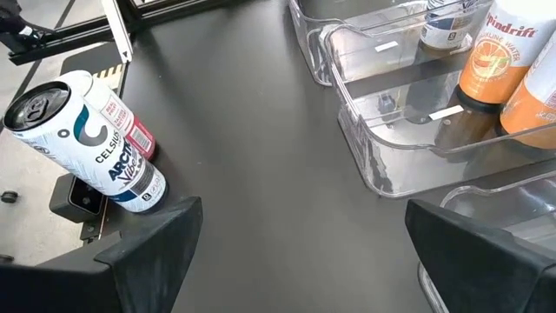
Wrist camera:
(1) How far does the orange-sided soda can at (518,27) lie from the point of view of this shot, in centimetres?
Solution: 25.1 cm
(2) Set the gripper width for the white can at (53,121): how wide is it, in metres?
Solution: 0.056 m
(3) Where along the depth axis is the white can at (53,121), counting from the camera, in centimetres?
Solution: 21.9 cm
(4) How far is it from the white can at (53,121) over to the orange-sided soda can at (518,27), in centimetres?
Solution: 40.0 cm
